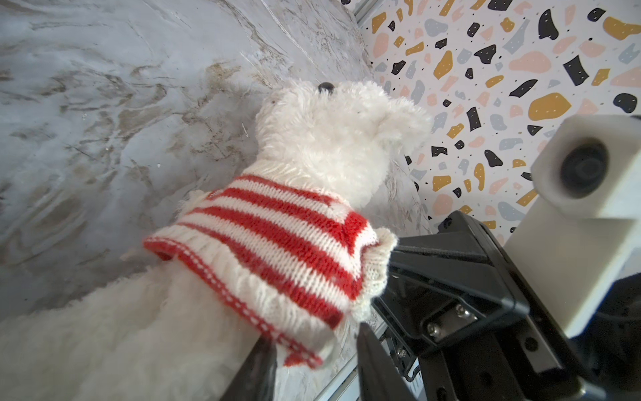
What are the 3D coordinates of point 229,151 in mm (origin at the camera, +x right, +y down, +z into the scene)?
(-102, -65, 262)

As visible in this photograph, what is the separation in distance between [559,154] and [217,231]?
0.155m

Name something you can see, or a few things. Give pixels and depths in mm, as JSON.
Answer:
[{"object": "red-and-white striped sweater", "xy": [277, 243], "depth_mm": 98}]

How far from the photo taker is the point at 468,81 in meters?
0.583

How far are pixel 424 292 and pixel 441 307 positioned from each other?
0.048 ft

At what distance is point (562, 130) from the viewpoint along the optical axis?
97mm

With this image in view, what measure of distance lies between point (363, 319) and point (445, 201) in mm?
657

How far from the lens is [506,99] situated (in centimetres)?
54.5

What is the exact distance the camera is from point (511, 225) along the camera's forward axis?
1.888ft

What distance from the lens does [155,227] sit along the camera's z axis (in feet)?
0.638

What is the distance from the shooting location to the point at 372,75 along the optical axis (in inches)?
24.75

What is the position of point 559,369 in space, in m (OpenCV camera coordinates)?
(0.101, 0.061, 0.094)

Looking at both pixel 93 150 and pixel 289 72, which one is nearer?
pixel 93 150

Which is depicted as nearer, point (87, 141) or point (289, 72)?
point (87, 141)

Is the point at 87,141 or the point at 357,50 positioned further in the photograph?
the point at 357,50

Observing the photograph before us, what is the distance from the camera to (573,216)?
95 mm

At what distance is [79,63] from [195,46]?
0.386 ft

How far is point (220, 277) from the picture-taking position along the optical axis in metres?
0.089
